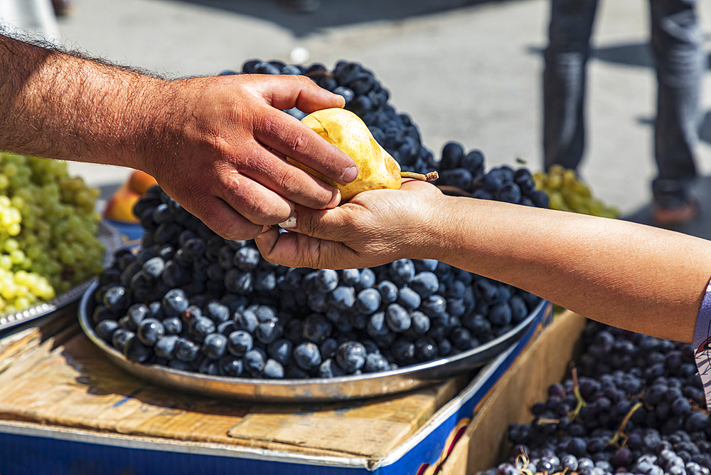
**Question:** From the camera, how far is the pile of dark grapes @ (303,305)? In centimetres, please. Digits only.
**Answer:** 91.0

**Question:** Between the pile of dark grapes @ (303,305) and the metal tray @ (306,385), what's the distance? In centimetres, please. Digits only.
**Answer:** 8.9

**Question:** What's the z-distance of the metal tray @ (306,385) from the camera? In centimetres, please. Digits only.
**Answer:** 85.3

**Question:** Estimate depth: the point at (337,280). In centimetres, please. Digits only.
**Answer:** 87.9

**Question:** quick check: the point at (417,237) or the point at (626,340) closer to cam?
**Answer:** point at (417,237)

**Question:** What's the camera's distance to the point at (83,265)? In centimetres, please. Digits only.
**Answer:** 109.2

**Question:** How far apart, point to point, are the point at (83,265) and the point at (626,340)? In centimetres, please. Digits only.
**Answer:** 62.6

